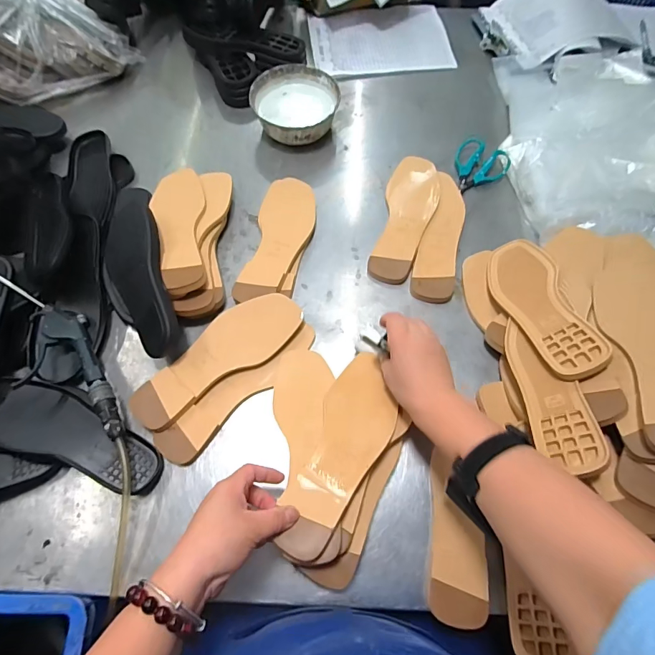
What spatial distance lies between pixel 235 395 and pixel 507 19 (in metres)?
0.866

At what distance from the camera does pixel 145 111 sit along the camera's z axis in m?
0.750

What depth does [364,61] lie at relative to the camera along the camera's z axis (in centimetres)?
78.4

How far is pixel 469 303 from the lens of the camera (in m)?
0.585

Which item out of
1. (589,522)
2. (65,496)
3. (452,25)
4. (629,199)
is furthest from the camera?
(452,25)

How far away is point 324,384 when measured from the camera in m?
0.499

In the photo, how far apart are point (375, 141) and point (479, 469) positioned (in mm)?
583

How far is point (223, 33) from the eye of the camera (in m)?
0.749

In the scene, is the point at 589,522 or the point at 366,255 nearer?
the point at 589,522

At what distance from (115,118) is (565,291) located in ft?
2.631

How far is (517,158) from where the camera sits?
63.8 centimetres

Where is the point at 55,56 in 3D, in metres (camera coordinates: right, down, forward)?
(-0.469, -0.468, 0.701)

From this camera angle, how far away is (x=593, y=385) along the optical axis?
0.440 metres

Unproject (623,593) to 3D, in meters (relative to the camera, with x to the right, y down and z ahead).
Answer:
(0.182, 0.163, 0.250)

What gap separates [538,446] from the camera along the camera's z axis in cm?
43.8

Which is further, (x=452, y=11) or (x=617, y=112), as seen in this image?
(x=452, y=11)

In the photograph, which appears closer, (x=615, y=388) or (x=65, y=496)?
(x=615, y=388)

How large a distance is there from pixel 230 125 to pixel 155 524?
25.56 inches

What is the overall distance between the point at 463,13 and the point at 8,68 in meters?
0.858

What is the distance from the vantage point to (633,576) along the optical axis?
25.2 centimetres

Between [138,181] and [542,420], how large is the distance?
696 millimetres

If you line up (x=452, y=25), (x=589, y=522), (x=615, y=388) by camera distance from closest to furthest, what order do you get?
(x=589, y=522) → (x=615, y=388) → (x=452, y=25)

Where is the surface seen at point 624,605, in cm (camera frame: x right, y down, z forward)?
(17.8, 16.7, 24.4)
